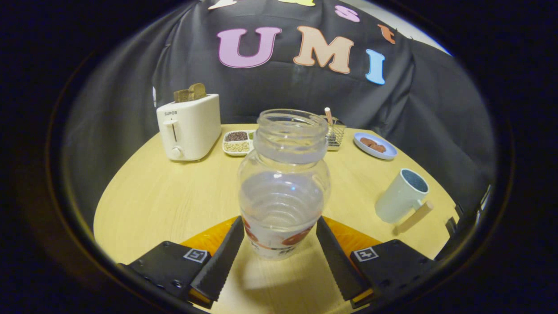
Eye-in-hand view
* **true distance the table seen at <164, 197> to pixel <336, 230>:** 29.7 cm.
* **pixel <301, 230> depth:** 9.3 cm.
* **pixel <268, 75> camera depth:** 61.2 cm.
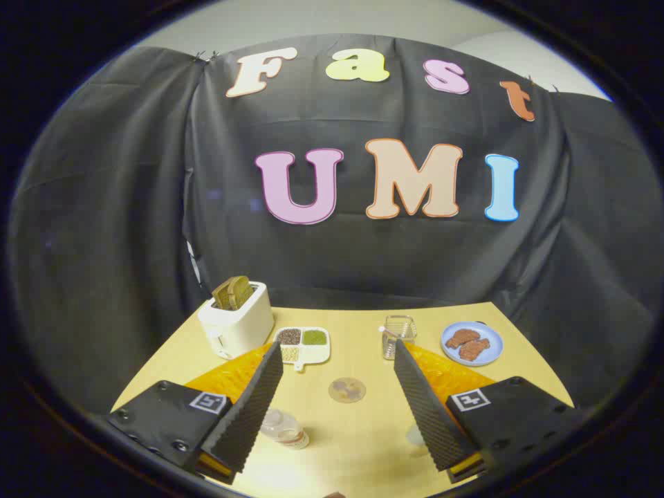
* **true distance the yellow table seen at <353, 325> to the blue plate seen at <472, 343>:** 36.2 cm.
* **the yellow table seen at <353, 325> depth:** 64.8 cm.
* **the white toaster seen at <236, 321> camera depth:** 43.8 cm.
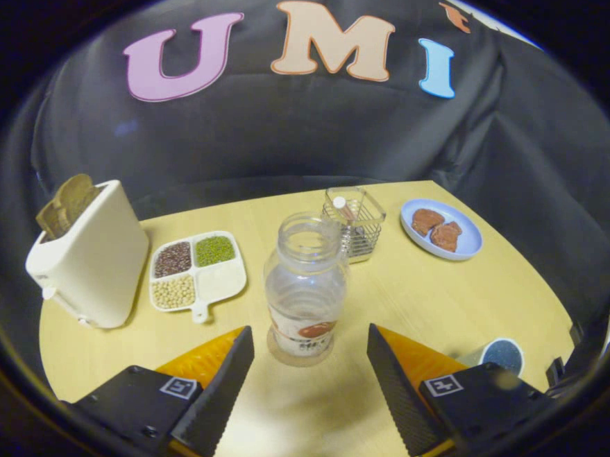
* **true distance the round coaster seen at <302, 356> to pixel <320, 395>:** 5.9 cm.
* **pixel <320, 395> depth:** 18.3 cm.
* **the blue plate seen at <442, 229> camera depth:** 42.4 cm.
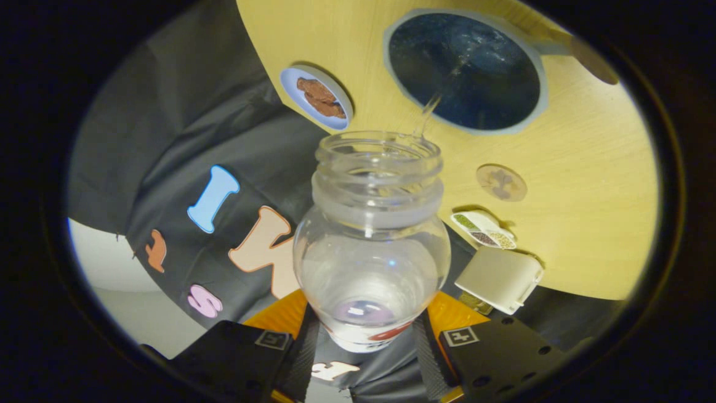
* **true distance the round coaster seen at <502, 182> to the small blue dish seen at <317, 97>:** 41.0 cm.
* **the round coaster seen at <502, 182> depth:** 27.6 cm.
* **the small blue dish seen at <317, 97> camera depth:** 37.6 cm.
